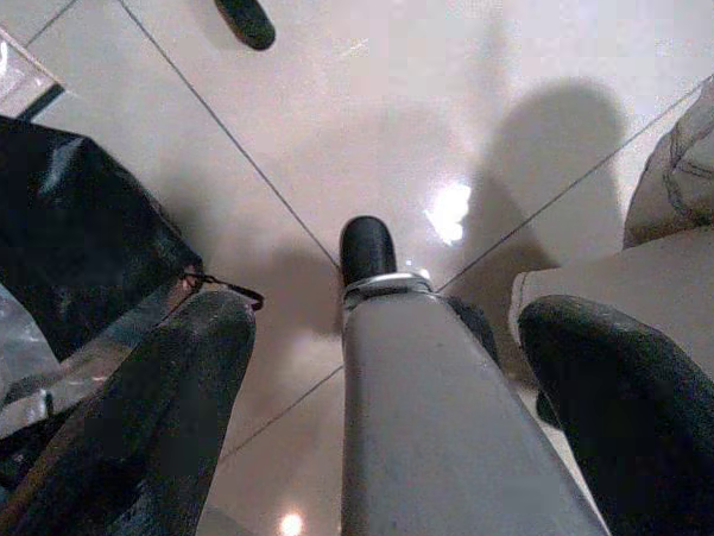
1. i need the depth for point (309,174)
61.9 cm
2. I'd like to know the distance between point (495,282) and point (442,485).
54.8 cm
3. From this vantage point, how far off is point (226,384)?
9.0 cm
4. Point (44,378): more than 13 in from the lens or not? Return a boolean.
true
